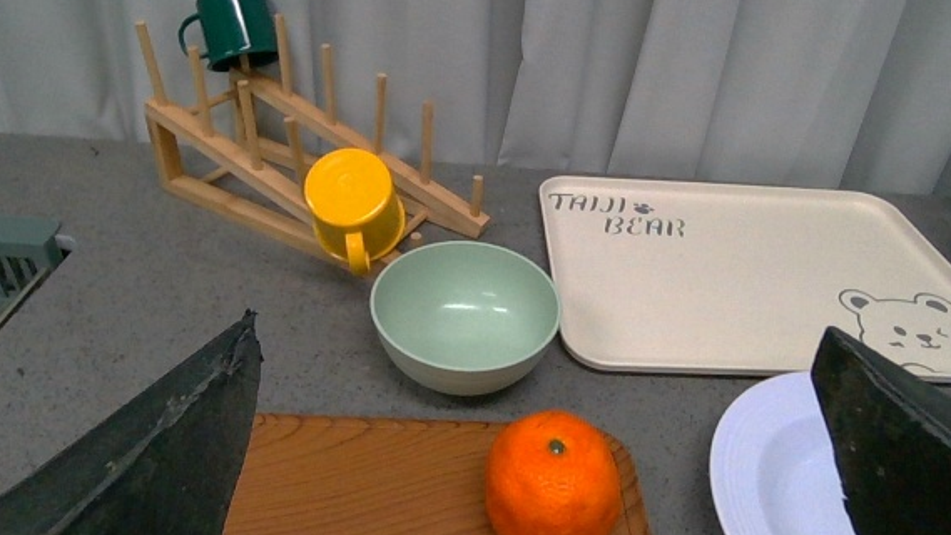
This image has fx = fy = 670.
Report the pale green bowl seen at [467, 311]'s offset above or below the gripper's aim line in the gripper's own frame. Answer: Down 0.259 m
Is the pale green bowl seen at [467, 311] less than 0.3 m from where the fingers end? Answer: No
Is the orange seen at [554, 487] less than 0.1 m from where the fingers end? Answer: No
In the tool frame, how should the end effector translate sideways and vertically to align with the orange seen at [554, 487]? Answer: Right 0.032 m and down 0.216 m
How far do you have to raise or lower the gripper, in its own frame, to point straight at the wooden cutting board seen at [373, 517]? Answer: Down 0.272 m
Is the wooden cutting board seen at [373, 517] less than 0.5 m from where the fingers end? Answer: Yes
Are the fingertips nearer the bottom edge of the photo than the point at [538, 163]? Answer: Yes
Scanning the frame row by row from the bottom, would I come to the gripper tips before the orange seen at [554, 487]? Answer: No
